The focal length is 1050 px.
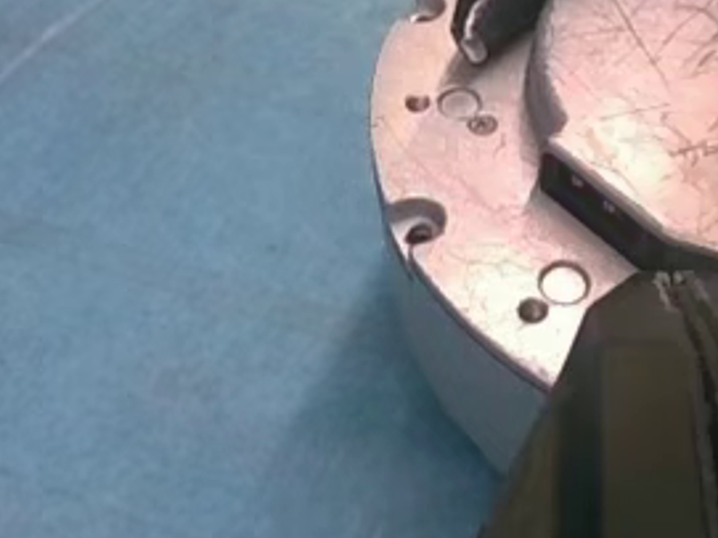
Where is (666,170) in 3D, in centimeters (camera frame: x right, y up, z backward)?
(3.2, 1.0, -10.5)

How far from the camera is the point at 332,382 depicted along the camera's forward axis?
149mm

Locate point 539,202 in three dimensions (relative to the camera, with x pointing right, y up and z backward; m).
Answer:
(0.020, 0.007, -0.113)

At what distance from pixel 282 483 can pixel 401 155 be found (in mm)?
48

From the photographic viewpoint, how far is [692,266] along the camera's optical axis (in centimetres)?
10.2

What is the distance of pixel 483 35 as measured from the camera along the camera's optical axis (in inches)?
4.85

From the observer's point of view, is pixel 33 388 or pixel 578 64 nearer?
pixel 578 64

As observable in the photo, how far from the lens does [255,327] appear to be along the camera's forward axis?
15.6 cm

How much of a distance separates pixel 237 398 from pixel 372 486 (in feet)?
0.077

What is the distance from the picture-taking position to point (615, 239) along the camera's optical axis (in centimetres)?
10.7

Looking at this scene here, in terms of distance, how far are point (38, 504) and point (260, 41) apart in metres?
0.093

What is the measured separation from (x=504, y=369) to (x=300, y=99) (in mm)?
95

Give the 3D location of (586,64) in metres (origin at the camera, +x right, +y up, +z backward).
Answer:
(0.025, 0.023, -0.114)

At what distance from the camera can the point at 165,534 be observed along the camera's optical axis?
0.454ft

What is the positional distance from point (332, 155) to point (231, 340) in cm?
3.8

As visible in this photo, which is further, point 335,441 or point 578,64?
point 335,441

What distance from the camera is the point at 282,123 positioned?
0.600ft

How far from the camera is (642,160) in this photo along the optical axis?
106mm

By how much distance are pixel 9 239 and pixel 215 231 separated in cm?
3.2

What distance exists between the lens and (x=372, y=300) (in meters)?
0.157
